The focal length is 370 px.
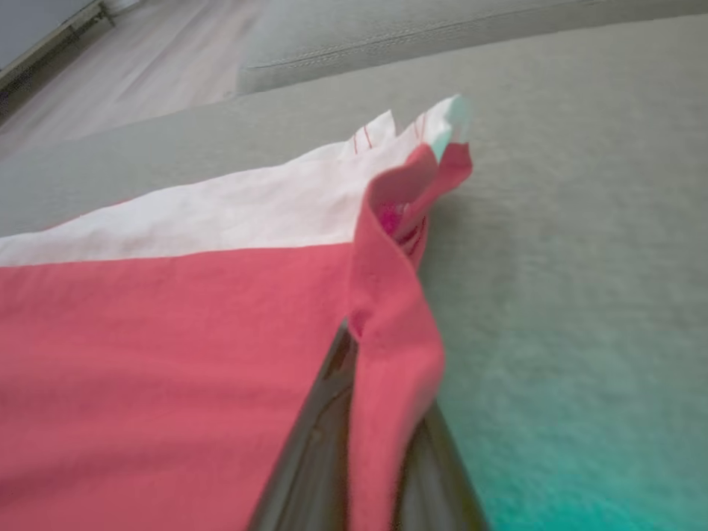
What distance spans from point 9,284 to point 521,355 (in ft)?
0.631

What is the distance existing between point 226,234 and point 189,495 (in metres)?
0.089

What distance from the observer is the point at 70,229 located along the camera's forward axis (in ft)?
0.533

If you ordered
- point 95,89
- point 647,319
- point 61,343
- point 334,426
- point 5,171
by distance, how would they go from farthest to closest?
point 95,89, point 5,171, point 61,343, point 647,319, point 334,426

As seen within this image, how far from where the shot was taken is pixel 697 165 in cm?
11.3

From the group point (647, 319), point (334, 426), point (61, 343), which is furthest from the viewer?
point (61, 343)

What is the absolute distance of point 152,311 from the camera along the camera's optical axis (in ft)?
0.411

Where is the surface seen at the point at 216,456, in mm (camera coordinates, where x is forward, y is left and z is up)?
(85, 33, -46)

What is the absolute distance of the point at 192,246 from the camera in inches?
5.58

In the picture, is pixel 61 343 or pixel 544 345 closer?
pixel 544 345

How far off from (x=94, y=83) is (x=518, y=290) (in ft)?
7.255

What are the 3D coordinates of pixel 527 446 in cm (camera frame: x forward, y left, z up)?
(7.6, -3.8, -4.0)

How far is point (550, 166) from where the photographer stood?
0.129 meters

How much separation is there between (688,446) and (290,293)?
0.104m

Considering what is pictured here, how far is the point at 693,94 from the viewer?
0.138m

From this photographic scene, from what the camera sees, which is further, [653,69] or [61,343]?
[653,69]

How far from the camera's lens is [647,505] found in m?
0.065

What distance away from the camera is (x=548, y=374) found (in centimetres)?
8.5

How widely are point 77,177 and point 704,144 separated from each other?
0.313m

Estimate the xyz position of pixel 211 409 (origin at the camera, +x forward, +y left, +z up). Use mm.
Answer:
(94, 37, -38)

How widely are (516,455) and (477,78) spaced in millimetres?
174

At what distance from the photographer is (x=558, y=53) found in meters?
0.187

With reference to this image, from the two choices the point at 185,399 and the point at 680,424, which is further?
the point at 185,399
